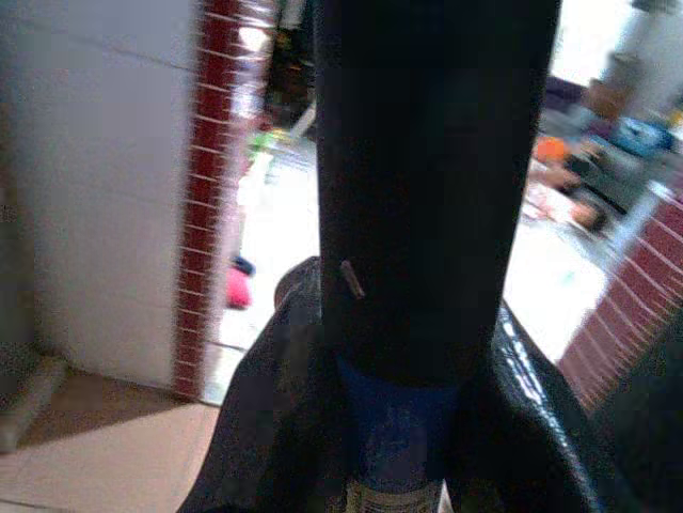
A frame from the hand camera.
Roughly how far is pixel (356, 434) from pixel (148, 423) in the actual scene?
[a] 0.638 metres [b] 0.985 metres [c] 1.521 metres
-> b
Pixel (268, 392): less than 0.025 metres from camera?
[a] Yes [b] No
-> b
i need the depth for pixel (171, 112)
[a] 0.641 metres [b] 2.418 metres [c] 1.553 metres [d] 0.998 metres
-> a
